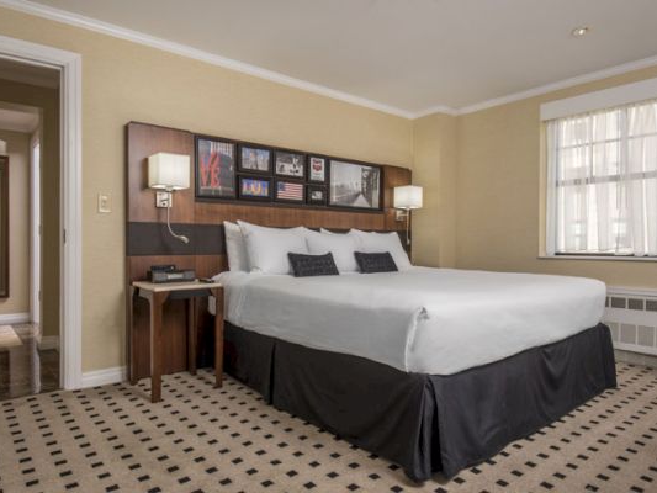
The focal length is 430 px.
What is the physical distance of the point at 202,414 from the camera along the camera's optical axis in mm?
2620

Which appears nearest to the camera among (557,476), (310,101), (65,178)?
(557,476)

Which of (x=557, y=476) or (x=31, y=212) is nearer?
(x=557, y=476)

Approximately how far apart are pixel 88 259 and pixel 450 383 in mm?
2682

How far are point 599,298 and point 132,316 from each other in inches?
135

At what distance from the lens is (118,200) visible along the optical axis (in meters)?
3.32

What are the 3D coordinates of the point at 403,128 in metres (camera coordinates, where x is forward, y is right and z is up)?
(5.42, 0.94, 1.47)

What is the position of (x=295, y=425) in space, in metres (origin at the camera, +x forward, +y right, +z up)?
(2.48, -0.19, -1.03)

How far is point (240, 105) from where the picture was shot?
4.00 meters

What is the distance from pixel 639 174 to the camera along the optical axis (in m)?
3.92

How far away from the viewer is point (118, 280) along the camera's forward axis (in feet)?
10.9

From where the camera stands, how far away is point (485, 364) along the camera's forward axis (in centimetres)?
218

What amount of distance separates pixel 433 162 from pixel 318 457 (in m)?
3.98

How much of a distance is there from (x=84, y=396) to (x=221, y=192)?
6.09 feet

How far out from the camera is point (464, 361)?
6.74 feet

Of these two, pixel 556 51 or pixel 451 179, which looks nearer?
pixel 556 51

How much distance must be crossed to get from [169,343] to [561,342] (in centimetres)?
281

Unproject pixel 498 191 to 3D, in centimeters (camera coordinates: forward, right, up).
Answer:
(496, 194, 63)

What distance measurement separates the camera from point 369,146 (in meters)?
5.06

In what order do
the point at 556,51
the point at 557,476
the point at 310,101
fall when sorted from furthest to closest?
the point at 310,101 > the point at 556,51 > the point at 557,476

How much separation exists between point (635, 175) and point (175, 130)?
4.05 meters

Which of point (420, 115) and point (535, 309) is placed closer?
point (535, 309)

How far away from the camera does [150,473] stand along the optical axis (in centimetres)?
193
